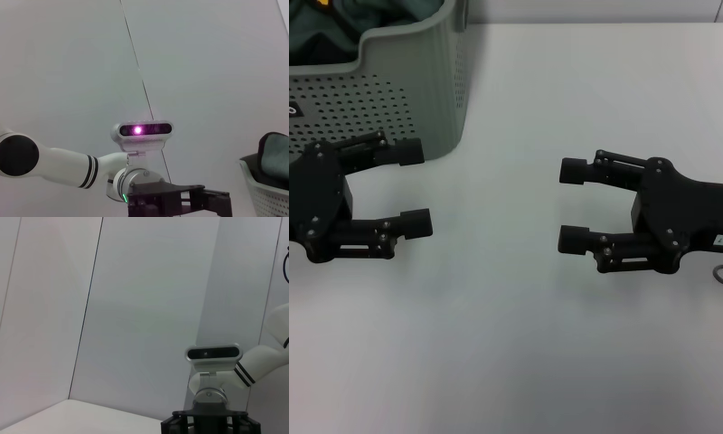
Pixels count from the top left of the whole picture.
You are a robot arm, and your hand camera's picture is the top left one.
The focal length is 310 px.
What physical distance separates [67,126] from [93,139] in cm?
6.6

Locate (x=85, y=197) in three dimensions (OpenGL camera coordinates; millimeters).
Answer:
(-135, -203, -709)

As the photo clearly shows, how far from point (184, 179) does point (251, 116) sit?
0.714ft

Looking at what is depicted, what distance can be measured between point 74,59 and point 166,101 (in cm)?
23.7

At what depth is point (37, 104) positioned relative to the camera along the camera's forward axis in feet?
2.354

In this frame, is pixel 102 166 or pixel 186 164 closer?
pixel 102 166

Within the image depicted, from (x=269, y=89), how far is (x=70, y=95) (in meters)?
0.471

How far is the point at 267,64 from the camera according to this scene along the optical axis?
2.439 ft

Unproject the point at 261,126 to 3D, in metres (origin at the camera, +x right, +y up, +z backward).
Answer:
(0.278, -0.042, -0.731)

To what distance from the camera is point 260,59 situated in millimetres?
744

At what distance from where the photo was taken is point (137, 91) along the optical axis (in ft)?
2.393

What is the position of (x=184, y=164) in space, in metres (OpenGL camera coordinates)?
(0.095, -0.131, -0.720)

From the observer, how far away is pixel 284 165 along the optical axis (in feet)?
1.621

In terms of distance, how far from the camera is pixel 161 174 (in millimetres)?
716

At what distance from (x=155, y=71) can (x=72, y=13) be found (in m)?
0.238

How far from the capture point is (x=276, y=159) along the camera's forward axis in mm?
515

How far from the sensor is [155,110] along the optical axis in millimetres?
727

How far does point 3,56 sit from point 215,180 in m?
0.569

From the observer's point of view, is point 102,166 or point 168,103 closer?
point 102,166

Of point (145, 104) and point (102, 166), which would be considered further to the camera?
point (145, 104)

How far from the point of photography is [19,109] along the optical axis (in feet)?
2.344
